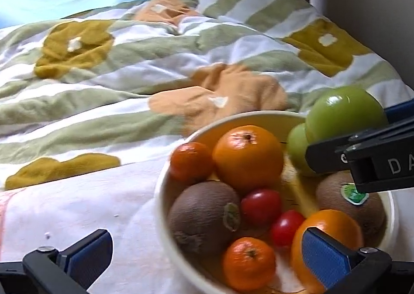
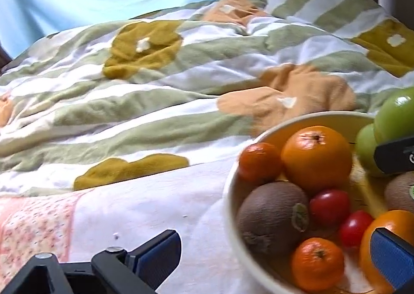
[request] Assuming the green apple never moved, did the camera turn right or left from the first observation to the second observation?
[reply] Left.
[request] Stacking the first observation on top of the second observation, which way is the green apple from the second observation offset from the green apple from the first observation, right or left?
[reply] Right.
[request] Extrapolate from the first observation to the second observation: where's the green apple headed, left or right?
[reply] Right.
